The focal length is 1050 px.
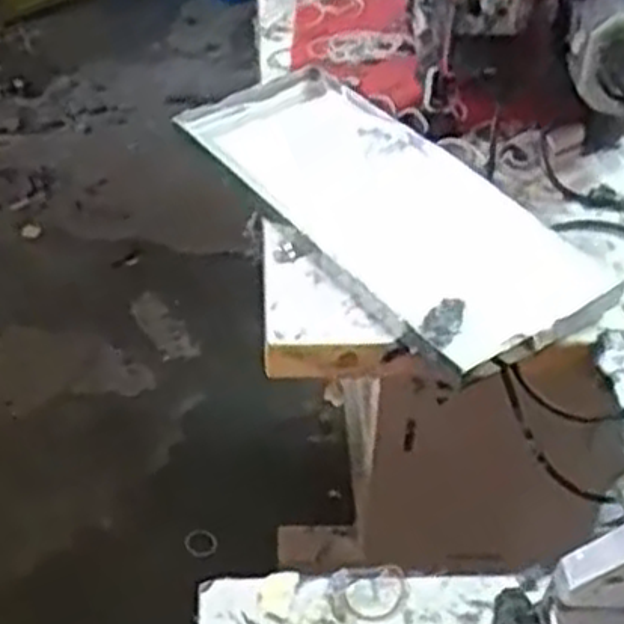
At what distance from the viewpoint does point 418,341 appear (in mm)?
840

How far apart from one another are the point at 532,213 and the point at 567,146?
0.104 m

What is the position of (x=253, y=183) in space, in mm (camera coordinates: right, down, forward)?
(-57, -124, 1025)

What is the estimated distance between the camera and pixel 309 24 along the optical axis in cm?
126.4

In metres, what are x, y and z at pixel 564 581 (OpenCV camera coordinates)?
(0.121, 0.129, 0.500)

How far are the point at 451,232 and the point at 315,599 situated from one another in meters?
0.396

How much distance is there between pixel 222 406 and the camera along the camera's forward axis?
1.810m

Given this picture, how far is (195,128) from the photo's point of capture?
1053 millimetres

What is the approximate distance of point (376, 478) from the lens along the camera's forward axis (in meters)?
1.318

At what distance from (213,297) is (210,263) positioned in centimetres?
10.8

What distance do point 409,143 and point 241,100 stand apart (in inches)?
7.80

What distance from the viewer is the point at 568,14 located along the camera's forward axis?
961 millimetres

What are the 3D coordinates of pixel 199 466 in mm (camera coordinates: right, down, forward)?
(-190, 262, 1752)

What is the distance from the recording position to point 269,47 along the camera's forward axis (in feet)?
4.014

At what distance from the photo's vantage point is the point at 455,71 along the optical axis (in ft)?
3.413

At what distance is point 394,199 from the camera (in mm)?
1013

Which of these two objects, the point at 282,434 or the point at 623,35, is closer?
the point at 623,35

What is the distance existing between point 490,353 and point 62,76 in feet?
6.939

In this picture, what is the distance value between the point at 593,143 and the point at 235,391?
3.021ft
